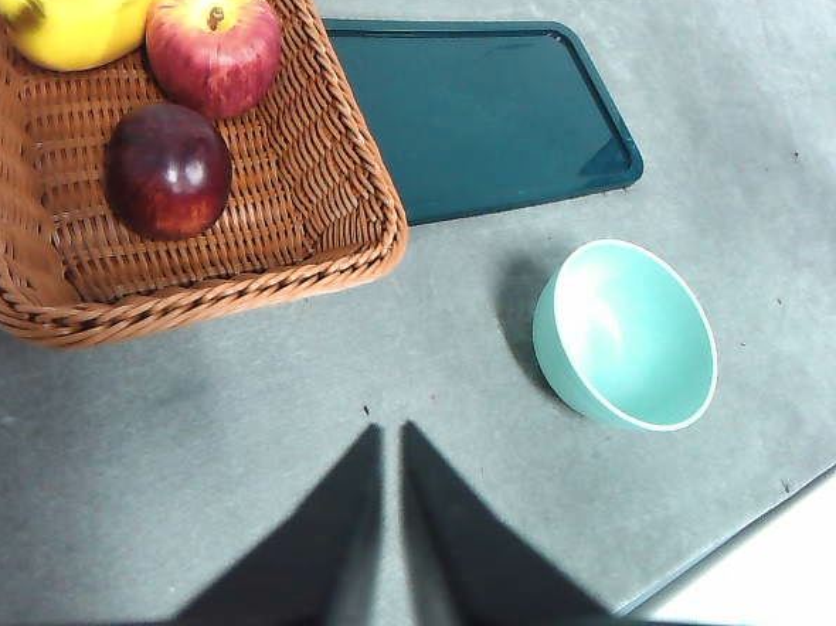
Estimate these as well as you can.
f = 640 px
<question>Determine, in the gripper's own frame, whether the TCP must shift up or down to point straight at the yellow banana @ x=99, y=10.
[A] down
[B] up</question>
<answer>[B] up</answer>
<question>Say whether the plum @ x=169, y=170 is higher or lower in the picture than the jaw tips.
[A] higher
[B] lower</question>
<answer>[A] higher</answer>
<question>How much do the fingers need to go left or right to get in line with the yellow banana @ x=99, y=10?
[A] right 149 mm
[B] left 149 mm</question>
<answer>[B] left 149 mm</answer>
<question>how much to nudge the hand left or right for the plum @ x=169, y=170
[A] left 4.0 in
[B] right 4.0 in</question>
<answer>[A] left 4.0 in</answer>
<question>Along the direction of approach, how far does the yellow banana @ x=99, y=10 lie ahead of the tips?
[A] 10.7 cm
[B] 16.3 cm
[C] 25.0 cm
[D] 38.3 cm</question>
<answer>[C] 25.0 cm</answer>
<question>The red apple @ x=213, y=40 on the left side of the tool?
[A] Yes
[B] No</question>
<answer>[A] Yes</answer>
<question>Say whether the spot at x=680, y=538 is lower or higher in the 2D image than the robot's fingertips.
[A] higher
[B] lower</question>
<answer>[B] lower</answer>
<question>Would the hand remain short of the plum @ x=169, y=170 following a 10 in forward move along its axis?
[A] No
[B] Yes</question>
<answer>[A] No</answer>
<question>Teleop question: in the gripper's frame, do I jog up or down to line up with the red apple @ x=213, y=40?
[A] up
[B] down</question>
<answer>[A] up</answer>
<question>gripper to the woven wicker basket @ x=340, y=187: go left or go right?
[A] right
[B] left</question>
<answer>[B] left</answer>
